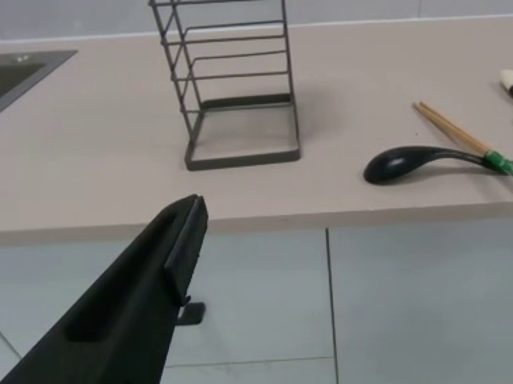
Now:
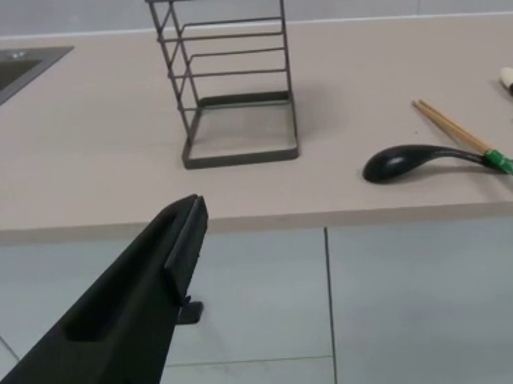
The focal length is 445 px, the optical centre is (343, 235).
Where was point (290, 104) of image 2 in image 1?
[292, 106]
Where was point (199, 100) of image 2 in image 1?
[202, 103]
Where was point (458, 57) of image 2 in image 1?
[458, 59]
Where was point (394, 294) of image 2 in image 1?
[395, 294]
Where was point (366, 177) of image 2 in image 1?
[367, 179]
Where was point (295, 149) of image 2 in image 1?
[297, 151]
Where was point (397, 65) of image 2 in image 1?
[398, 67]
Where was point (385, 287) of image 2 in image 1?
[386, 288]
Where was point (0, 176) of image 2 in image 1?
[5, 178]
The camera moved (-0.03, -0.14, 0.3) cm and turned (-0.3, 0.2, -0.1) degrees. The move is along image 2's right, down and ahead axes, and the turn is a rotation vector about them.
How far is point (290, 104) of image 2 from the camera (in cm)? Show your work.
Match in image 1: (292, 106)
Lens distortion: small
Without the rotation = (292, 106) rotated by (0.3, -0.2, 0.1) degrees = (291, 103)
Parallax in x = 291 − 290 = 1 px, too small to triangulate
Estimated depth ≈ 53.5 cm
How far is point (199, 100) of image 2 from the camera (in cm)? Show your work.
Match in image 1: (202, 103)
Lens distortion: small
Without the rotation = (202, 103) rotated by (0.3, -0.2, 0.1) degrees = (200, 100)
Parallax in x = 200 − 199 = 1 px, too small to triangulate
Estimated depth ≈ 53.7 cm
